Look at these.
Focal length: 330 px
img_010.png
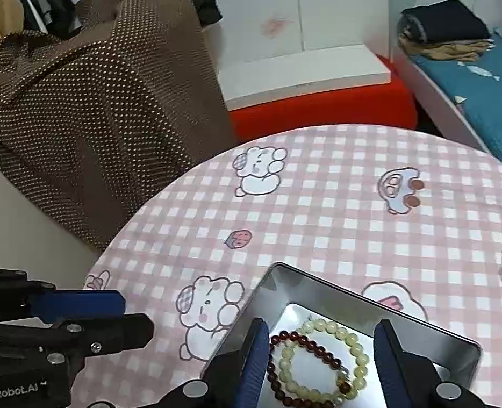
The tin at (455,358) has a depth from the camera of 166 millimeters.
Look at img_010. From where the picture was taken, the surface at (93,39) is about 560 millimeters away.
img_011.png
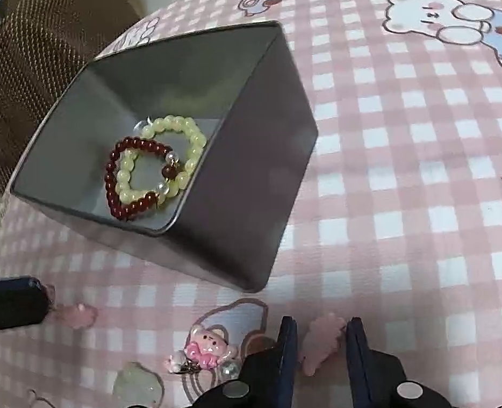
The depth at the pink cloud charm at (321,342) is 121 millimeters.
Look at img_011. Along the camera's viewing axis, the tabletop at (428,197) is 130 millimeters out.
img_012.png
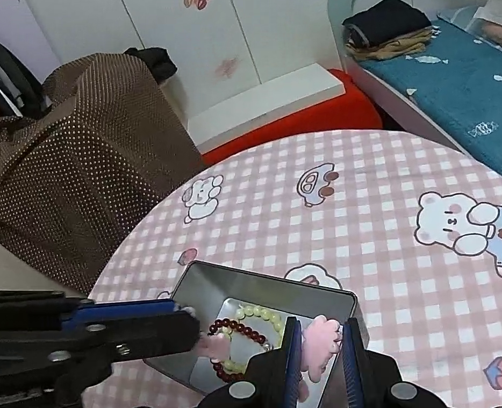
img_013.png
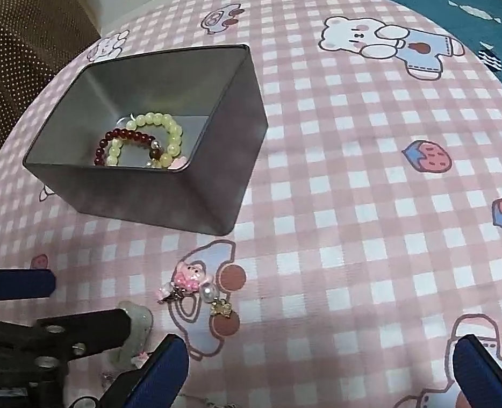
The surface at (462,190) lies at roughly 176 millimeters from the camera.
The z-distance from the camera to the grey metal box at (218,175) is 171 millimeters.
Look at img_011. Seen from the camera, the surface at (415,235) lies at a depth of 125 millimeters.
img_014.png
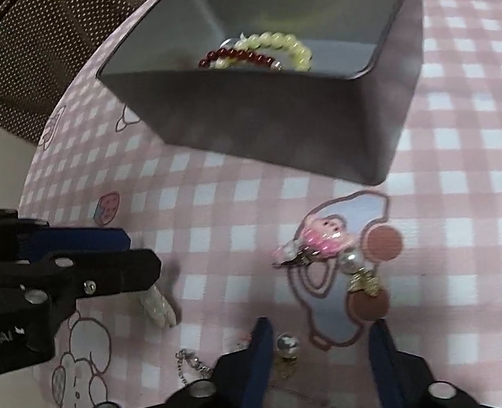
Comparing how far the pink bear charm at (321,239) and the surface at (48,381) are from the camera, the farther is the surface at (48,381).
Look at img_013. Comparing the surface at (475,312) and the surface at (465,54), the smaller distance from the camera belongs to the surface at (475,312).
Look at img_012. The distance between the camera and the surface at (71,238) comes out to 816 millimeters.
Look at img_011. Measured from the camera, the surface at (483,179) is 122 millimeters away.
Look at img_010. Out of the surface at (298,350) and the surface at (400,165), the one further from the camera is the surface at (400,165).
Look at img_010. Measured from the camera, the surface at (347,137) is 380 millimeters away.
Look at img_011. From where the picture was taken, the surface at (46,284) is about 209 millimeters away.
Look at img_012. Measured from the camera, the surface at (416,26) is 1055 millimeters away.
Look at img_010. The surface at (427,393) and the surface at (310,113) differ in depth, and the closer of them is the surface at (427,393).
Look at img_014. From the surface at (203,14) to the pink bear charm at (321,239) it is 174 millimeters.
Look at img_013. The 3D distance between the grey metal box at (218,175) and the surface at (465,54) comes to 250 millimeters.
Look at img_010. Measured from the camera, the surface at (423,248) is 261 millimeters away.
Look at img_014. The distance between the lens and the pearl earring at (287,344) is 127 millimeters.
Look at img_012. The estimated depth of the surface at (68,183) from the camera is 708 millimeters.
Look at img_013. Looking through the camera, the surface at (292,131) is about 226 millimeters away.
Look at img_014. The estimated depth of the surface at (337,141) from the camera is 119 millimeters.
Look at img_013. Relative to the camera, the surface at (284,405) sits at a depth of 144 millimeters.
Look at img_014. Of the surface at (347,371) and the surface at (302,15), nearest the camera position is the surface at (347,371).
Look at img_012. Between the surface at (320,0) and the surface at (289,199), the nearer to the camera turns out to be the surface at (289,199).
